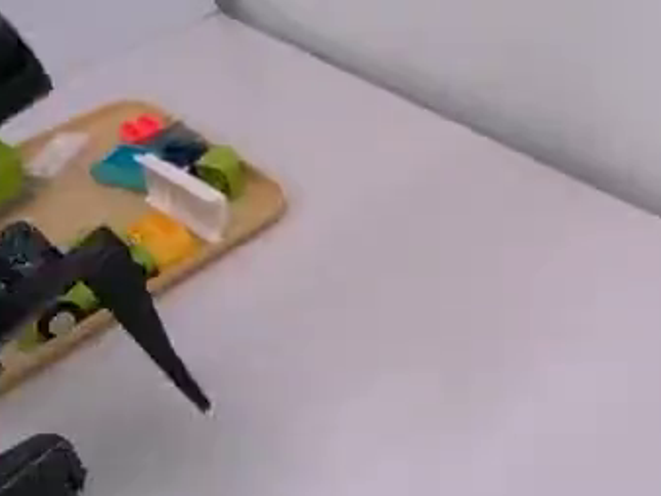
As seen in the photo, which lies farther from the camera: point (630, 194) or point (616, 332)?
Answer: point (630, 194)
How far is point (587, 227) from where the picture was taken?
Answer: approx. 0.542m
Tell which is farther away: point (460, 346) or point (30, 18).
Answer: point (30, 18)
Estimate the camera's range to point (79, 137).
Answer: approx. 0.737m
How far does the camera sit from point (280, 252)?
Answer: approx. 0.576m
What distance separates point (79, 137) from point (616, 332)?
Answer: approx. 0.514m
